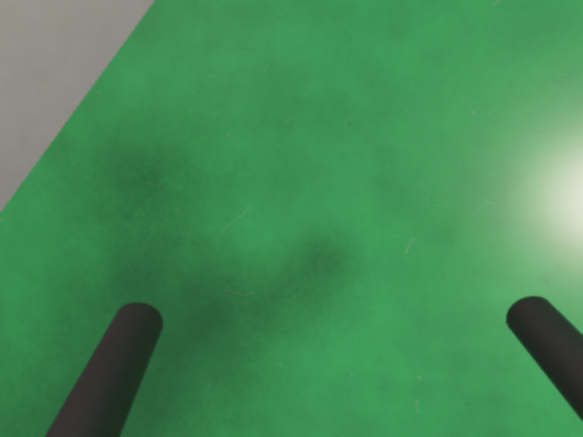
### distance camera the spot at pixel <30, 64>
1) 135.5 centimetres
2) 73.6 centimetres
2)

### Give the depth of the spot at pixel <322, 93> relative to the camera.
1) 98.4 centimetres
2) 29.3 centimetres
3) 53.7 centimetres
2)

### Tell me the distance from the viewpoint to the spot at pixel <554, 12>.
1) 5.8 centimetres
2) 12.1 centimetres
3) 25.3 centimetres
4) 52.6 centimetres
3)

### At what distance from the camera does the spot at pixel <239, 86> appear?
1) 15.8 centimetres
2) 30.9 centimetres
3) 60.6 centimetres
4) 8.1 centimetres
2)

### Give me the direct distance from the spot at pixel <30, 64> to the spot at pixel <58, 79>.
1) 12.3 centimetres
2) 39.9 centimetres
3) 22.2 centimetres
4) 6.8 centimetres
4)

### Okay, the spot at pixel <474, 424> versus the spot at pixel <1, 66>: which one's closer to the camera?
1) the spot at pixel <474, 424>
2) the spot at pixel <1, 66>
1)

